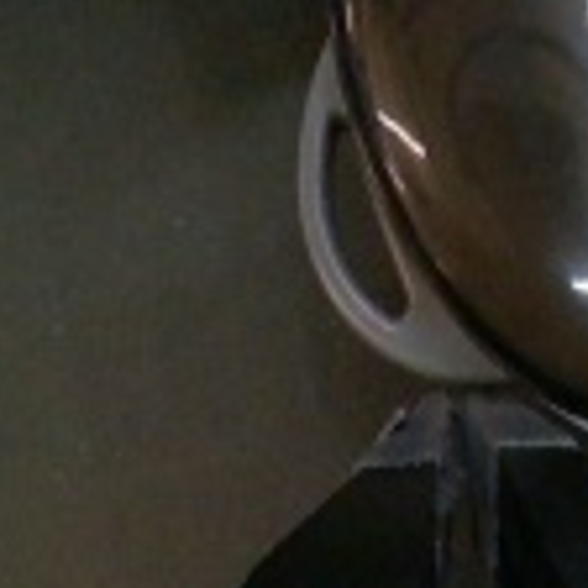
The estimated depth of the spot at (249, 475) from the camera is 20.7 centimetres.
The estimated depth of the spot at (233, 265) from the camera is 21.1 centimetres.
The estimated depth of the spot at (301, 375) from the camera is 20.3 centimetres.
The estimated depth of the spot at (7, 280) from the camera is 23.3 centimetres.
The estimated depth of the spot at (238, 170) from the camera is 21.2 centimetres.
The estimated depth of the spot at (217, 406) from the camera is 21.0 centimetres.
